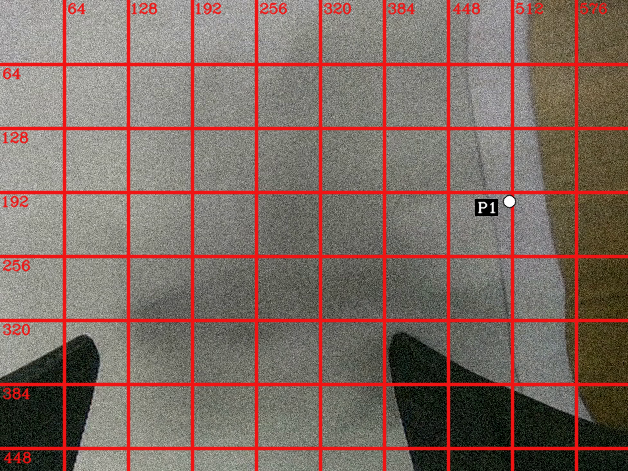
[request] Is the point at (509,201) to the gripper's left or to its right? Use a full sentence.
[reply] The lateral correction needed for the point at (509,201) is to the right.
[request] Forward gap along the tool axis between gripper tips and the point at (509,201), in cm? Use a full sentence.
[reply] Along where the gripper points, the separation between its tips and the point at (509,201) is 2.0 cm.
